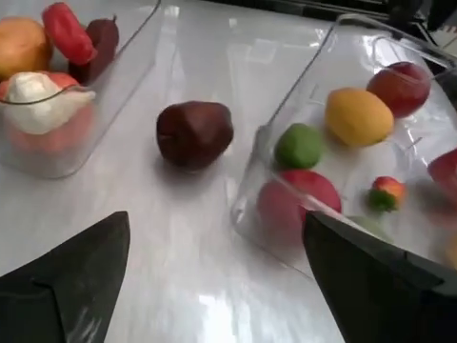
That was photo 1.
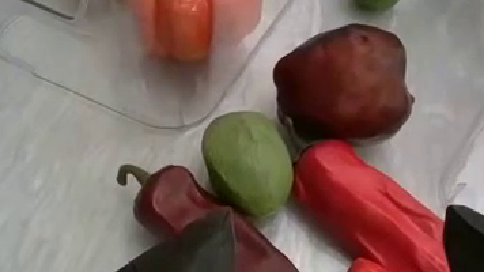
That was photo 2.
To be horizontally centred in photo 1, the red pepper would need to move right.
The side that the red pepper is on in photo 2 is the right.
